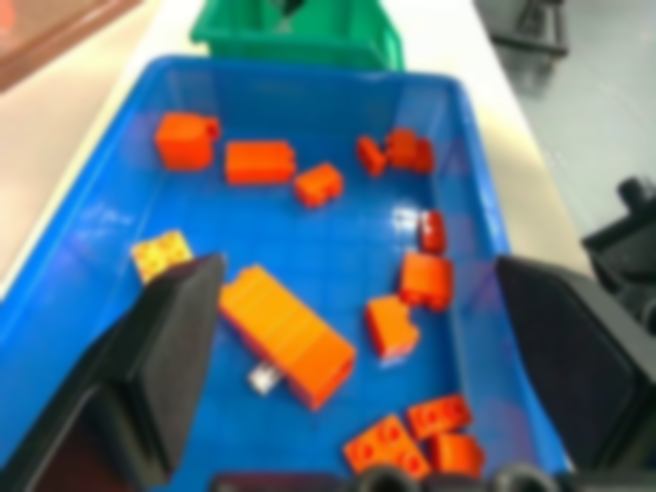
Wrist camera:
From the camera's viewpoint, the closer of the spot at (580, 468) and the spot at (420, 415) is the spot at (580, 468).
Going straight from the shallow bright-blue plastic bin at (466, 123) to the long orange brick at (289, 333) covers 18 cm.
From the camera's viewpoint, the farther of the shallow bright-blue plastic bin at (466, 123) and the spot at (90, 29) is the spot at (90, 29).
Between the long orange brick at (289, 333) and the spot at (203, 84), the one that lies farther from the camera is the spot at (203, 84).
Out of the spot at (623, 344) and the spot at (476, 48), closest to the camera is the spot at (623, 344).
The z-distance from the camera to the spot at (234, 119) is 32 cm.
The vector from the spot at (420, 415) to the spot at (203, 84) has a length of 26 cm.
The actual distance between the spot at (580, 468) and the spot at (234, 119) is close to 31 cm.
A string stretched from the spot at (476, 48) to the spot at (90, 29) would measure 42 cm.
